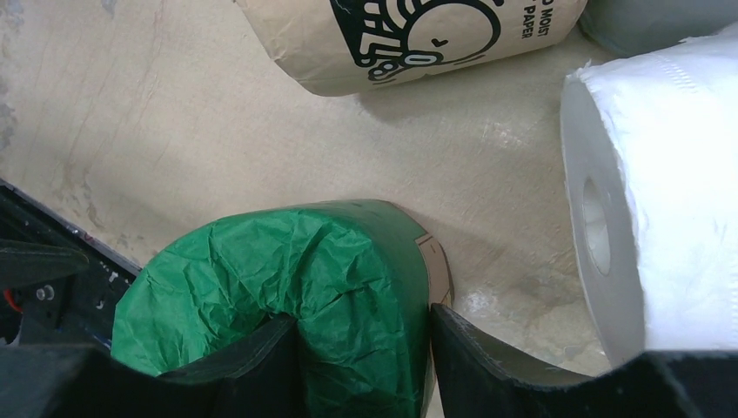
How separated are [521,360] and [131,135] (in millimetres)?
309

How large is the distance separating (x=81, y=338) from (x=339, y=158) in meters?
0.290

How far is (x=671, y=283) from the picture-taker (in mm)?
85

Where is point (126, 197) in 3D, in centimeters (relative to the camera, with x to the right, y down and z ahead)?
(-19.5, -1.3, 29.3)

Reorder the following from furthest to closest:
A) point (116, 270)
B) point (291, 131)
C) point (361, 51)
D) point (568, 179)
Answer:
1. point (116, 270)
2. point (291, 131)
3. point (568, 179)
4. point (361, 51)

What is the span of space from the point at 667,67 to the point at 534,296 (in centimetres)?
13.2

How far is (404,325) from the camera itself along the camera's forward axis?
110 millimetres

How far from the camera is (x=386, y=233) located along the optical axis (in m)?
0.140

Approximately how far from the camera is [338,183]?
0.231m

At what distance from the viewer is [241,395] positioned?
0.063 meters

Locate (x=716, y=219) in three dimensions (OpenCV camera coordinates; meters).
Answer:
(0.074, 0.001, 0.081)

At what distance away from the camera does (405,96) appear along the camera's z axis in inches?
8.28

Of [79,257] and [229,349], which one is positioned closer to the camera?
[229,349]

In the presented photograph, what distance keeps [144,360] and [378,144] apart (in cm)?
15.1

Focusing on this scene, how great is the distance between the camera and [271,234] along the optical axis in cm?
11.9

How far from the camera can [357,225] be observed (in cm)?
11.8

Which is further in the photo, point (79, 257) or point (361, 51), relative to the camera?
point (79, 257)

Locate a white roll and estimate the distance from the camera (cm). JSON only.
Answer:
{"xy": [660, 200], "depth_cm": 8.5}
